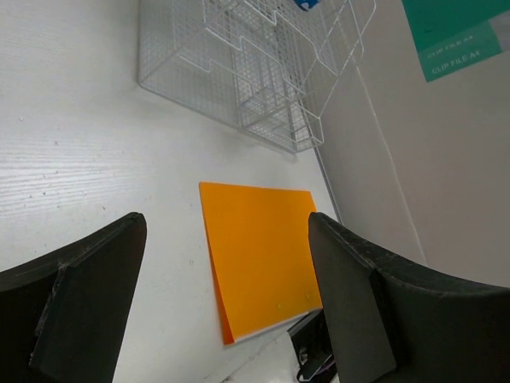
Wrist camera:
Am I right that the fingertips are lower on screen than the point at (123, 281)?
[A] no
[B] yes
[A] no
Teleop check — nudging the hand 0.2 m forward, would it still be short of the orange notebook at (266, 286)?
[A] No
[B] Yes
[A] No
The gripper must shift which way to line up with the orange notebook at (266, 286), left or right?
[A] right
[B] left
[A] right
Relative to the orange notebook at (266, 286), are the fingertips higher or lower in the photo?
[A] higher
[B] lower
[A] higher
